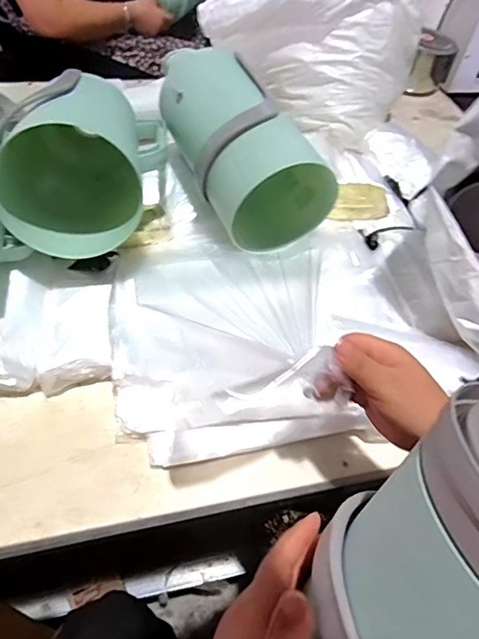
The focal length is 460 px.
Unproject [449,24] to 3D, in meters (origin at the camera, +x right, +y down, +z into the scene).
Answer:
(0.959, -1.346, 2.093)

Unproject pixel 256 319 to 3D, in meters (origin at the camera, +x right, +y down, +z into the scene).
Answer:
(0.017, 0.000, 0.474)

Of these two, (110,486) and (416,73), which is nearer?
(110,486)

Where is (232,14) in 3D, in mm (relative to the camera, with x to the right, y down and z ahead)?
(-12, -557, 838)

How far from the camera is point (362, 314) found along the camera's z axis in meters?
0.574

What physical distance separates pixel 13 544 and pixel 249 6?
0.875 meters

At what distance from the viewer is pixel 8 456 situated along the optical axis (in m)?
0.494

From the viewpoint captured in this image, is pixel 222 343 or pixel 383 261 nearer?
pixel 222 343

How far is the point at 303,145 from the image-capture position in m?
0.605

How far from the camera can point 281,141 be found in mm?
610

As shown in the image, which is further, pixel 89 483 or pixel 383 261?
pixel 383 261

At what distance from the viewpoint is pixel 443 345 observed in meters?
0.547

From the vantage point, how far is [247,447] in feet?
1.685

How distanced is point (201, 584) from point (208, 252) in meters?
0.611

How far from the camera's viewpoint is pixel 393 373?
1.198ft

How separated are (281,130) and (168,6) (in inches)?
32.94

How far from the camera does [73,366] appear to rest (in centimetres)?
52.2

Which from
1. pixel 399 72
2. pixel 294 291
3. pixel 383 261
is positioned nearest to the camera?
pixel 294 291

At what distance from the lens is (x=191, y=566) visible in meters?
0.837

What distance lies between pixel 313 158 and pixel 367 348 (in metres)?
0.327

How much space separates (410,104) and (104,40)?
78.5 cm

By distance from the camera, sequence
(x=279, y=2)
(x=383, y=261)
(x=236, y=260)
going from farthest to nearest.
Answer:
(x=279, y=2) > (x=383, y=261) > (x=236, y=260)

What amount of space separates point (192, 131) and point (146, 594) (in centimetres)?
76.2
